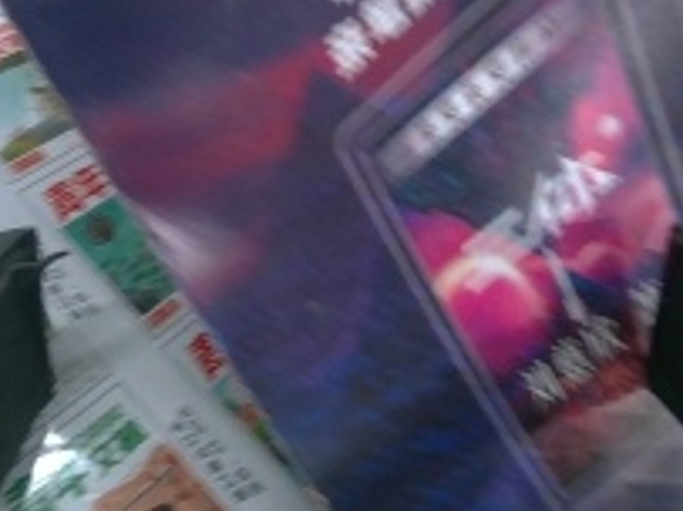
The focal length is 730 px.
What's the z-distance of point (536, 253) from the camera?

3.8 inches

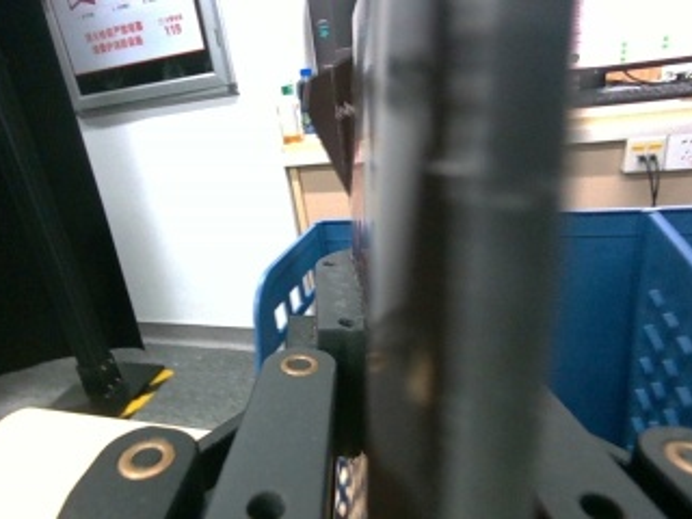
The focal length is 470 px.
What's the z-distance of point (613, 427) from the camera?

10.7 inches

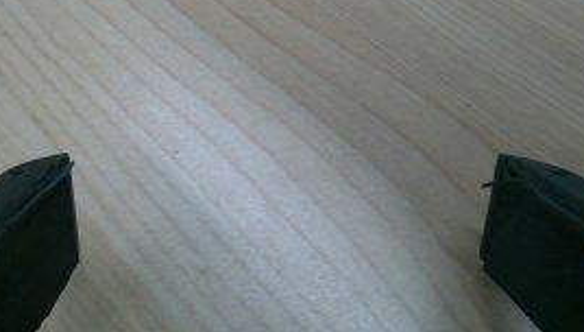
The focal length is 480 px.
What's the z-distance of point (179, 68) from the camera?

5.2 inches

